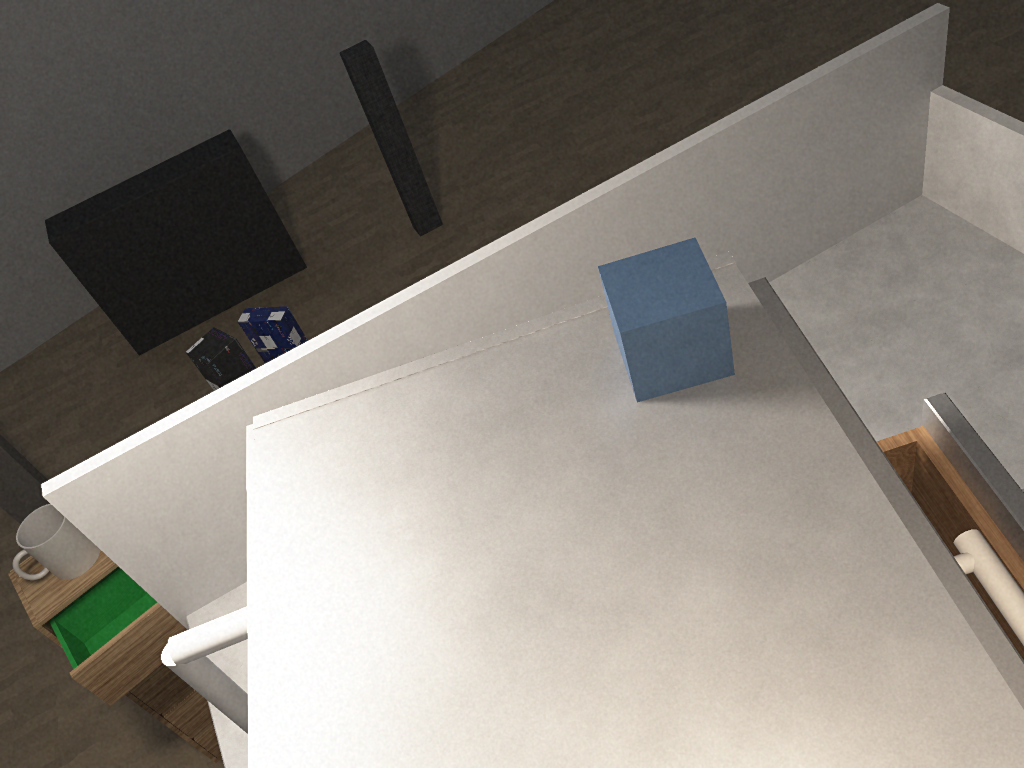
The depth of the cube at (668, 319) is 33.7 centimeters.
In this image, the depth of the spot at (240, 450) is roughly 105.3 centimeters.
Checking the spot at (797, 301) against the spot at (329, 643), the one with less depth is the spot at (329, 643).
The depth of the spot at (100, 406) minus the depth of the spot at (555, 489) comes out to 263.5 centimeters.
